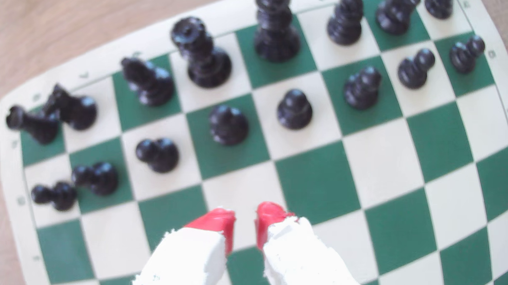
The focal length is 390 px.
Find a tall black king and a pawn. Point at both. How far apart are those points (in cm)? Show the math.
Tall black king: pixel (275, 22), depth ~ 17.0 cm
Pawn: pixel (295, 108), depth ~ 18.3 cm
Offset in the image plane ~ 4.1 cm
Depth offset = 18.3 - 17.0 = 1.3 cm
Straight-line distance = sqrt(offset in the image plane**2 + depth offset**2) = sqrt(4.1**2 + 1.3**2) = 4.3 cm
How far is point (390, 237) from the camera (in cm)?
17.7
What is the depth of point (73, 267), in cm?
20.4
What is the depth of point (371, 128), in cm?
18.9
